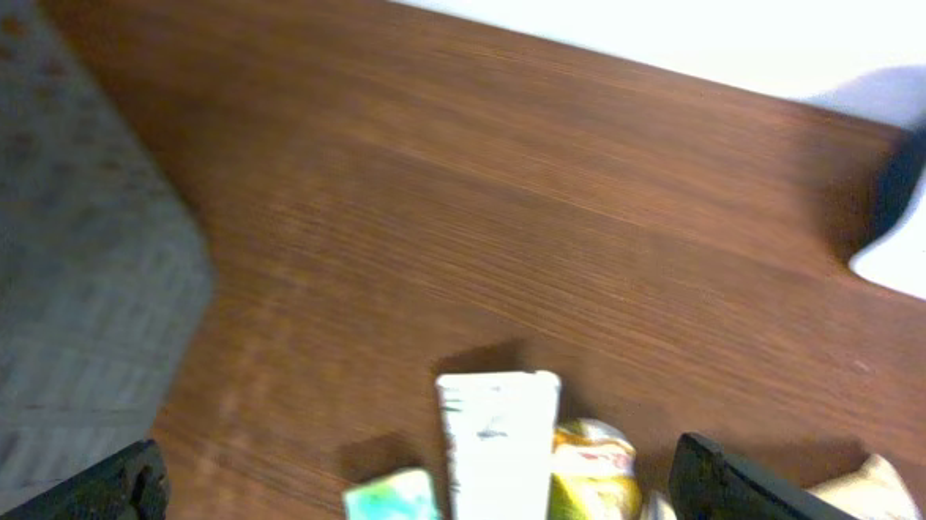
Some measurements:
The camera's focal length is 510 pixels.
What side-to-side motion aligns the claw with the white tube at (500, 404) (centimetres)?
right by 5.1
What side-to-side motion aligns the claw with the grey basket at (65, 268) (centimetres)?
left by 15.4
What side-to-side motion aligns the claw with the small teal packet (centimetres)?
left by 1.7
I want to point straight at the small teal packet. In my camera view, up or down?
down
